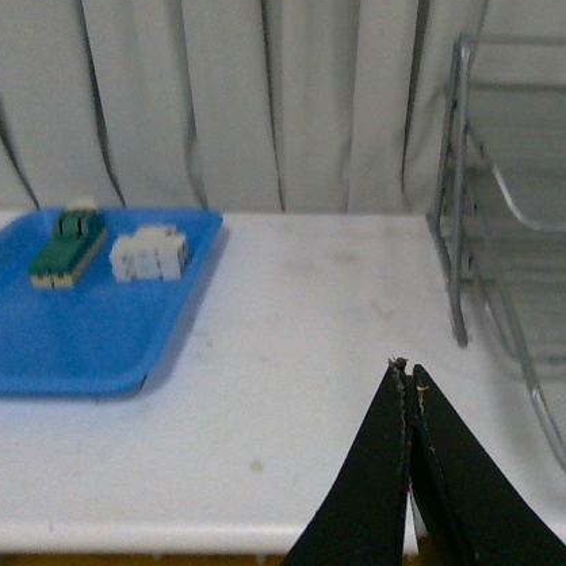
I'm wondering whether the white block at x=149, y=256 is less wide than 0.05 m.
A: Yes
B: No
B
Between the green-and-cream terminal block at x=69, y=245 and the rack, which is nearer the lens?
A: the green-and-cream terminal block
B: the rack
B
